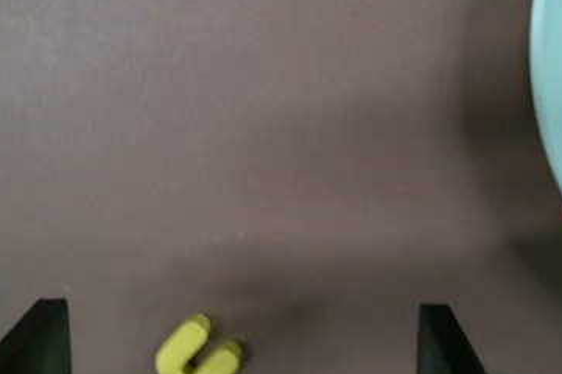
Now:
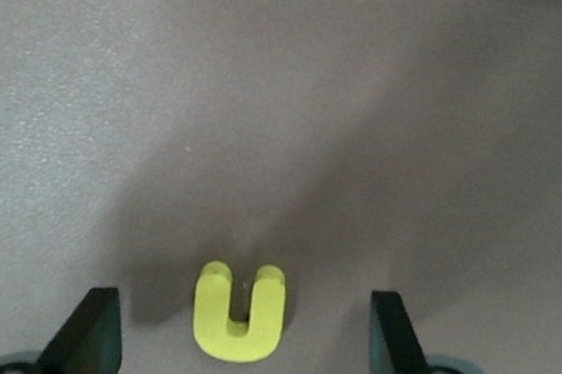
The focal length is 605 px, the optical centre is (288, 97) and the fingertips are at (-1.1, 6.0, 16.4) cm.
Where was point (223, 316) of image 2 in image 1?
[185, 357]
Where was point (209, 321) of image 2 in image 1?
[171, 357]
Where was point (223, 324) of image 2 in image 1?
[181, 364]
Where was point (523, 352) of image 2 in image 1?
out of view
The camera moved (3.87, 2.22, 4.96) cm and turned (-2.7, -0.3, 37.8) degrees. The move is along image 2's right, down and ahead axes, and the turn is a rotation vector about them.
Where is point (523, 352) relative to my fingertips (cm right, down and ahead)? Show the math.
Match in image 1: out of view, so can't triangulate
Estimated depth ~ 16.7 cm
Right of the camera = (x - centre x) * depth / focal length = (523 - 288) * 16.7 / 605 = 6.5 cm
Down from the camera = (y - centre y) * depth / focal length = (352 - 97) * 16.7 / 605 = 7.0 cm
From the fingertips = (right, down, depth) - fingertips = (6.5, 7.0, 16.7) - (-1.1, 6.0, 16.4) = (7.6, 1.0, 0.3) cm
Would closing now pinch that exact spot? no
